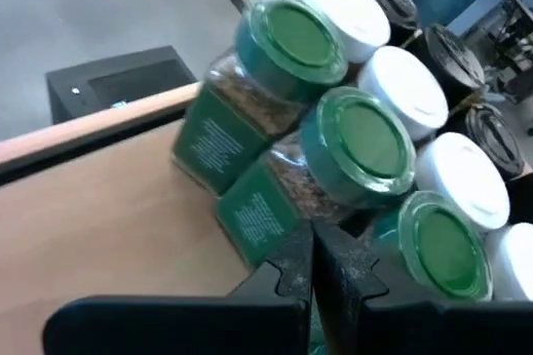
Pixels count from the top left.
How wide does the hand have to open to take the green lid at <289, 47> (m)? Round it. Return JSON.
Answer:
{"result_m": 0.04}
